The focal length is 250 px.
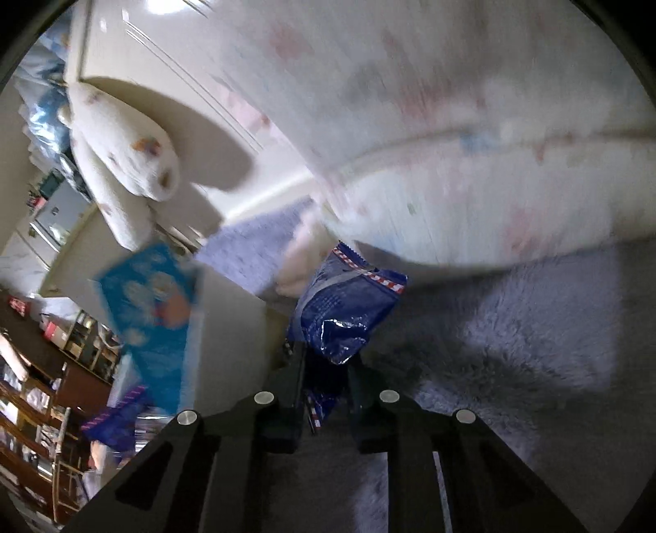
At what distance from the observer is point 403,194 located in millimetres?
158

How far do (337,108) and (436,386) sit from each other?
18.4 centimetres

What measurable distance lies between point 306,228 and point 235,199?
298 millimetres

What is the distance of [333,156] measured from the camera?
0.181 metres

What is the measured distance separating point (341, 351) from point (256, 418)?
1.87 inches

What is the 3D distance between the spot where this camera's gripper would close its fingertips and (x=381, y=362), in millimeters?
41

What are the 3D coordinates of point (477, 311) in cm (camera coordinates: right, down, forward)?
(8.8, 1.5, 12.6)

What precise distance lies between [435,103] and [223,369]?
0.712 ft

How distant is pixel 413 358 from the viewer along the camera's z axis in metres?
0.136

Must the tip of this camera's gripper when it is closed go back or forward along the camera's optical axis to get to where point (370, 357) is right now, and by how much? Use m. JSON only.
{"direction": "forward", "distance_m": 0.026}

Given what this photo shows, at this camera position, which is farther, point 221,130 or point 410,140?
point 221,130

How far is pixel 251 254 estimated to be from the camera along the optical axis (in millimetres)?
349

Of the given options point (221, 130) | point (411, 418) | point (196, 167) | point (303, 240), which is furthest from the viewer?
point (196, 167)

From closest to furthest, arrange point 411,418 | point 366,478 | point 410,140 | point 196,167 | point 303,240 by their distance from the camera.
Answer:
point 411,418, point 366,478, point 410,140, point 303,240, point 196,167

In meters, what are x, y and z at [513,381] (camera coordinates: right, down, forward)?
(0.093, 0.047, 0.092)

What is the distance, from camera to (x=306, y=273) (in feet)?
0.788

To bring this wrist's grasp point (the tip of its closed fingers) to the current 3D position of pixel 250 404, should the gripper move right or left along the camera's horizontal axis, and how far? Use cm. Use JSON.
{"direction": "left", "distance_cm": 2.4}

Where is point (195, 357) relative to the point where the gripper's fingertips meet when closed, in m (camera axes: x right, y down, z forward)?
(-0.080, 0.008, 0.007)

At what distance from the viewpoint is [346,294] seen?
112 mm

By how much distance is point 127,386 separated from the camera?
0.187 meters

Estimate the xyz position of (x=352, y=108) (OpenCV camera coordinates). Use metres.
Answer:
(0.019, -0.118, 0.138)

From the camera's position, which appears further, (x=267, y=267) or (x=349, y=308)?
(x=267, y=267)

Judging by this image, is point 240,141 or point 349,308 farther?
point 240,141

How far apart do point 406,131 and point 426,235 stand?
73mm

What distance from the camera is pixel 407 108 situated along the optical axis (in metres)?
0.125

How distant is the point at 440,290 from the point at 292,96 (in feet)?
0.559

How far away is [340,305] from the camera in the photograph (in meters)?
0.111
